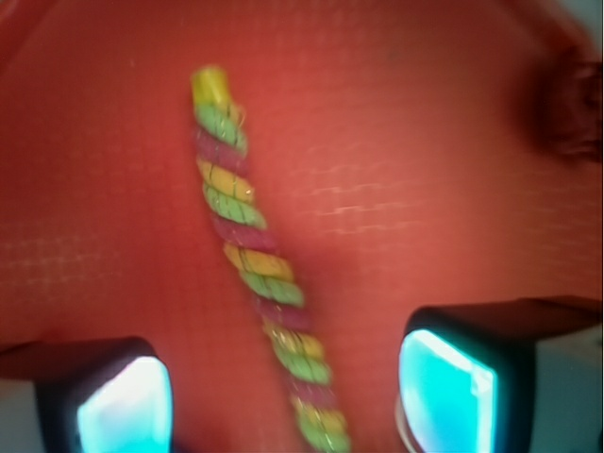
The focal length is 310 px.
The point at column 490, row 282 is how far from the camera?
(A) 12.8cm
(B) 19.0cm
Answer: (A) 12.8cm
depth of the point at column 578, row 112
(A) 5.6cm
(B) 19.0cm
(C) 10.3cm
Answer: (C) 10.3cm
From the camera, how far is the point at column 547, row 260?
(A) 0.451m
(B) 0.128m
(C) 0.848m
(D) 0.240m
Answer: (B) 0.128m
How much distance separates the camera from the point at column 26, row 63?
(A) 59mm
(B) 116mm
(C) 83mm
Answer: (B) 116mm
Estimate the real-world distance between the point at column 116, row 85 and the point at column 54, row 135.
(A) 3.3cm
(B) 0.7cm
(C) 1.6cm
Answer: (A) 3.3cm
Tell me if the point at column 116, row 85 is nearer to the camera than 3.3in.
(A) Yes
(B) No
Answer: (B) No
